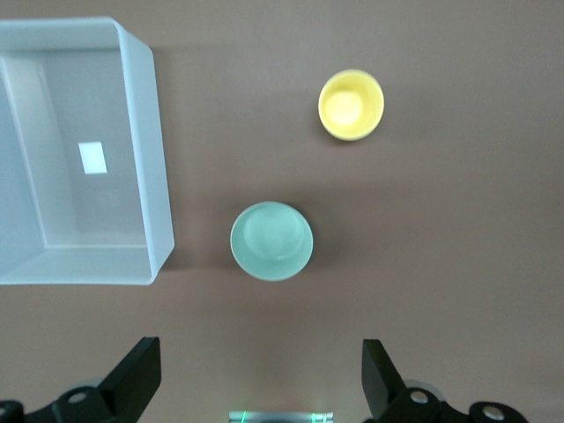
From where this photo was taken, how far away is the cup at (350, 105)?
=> around 48.3 cm
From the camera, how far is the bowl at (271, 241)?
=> around 54.0 cm
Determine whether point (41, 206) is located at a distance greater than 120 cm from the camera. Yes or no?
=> no
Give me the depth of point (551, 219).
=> around 52.3 cm
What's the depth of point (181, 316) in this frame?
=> around 58.8 cm
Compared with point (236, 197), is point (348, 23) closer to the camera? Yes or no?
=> yes
